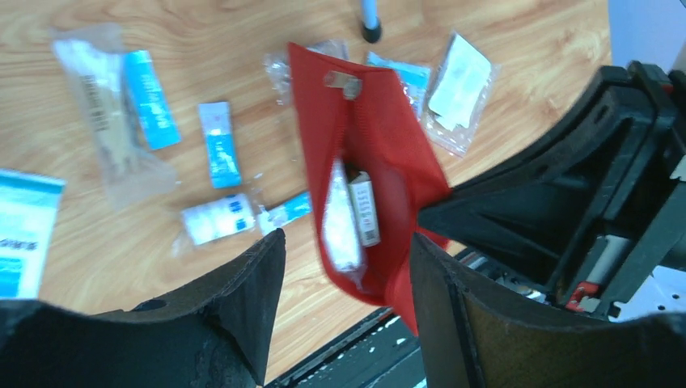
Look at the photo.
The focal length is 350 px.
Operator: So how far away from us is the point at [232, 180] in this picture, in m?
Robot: Estimated at 0.322 m.
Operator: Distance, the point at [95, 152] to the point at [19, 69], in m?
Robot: 0.070 m or so.
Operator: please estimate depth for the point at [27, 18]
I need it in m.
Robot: The point at [27, 18] sits about 0.243 m away.
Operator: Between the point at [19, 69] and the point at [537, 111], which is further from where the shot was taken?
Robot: That would be the point at [537, 111].
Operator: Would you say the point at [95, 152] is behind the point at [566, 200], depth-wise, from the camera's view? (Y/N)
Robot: Y.
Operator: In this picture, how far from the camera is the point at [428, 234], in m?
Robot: Roughly 0.213 m.
